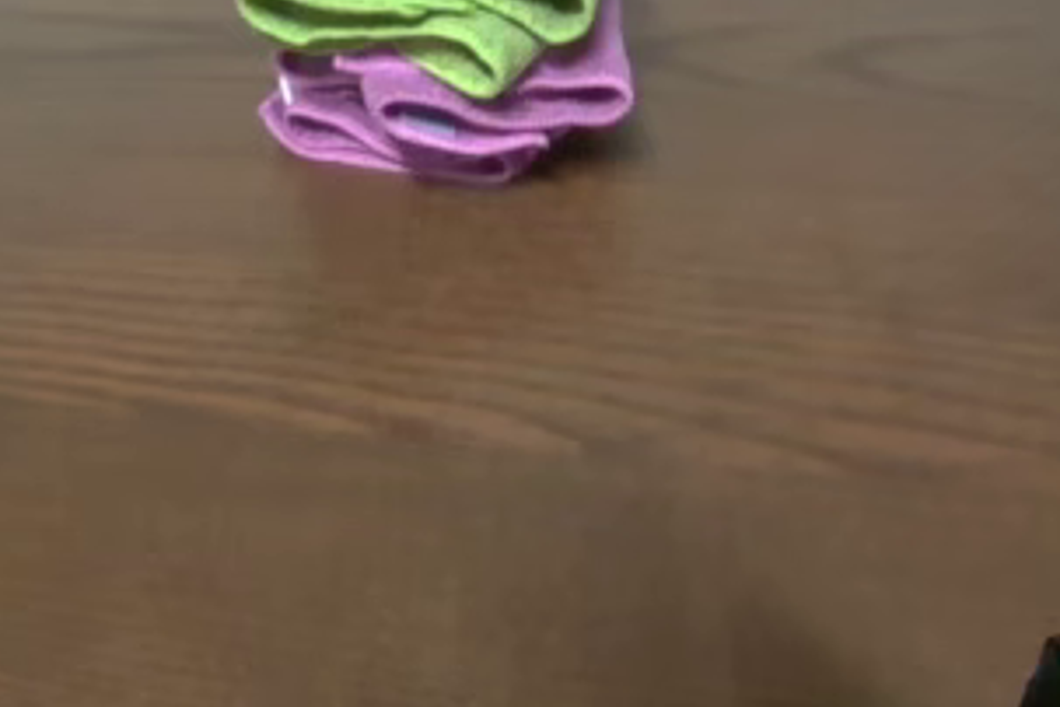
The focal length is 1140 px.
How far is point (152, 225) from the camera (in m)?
0.426
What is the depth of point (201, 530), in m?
0.309
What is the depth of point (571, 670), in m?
0.271
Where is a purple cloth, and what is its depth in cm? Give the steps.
Position in the image: (362, 113)
Edges: (285, 143), (629, 62)
Size in the image = sqrt((629 - 285)**2 + (143 - 62)**2) = 353 px
Real size ~ 13.7 cm
Distance = focal length * real size / size in the image = 1140 * 13.7 / 353 = 44.2 cm
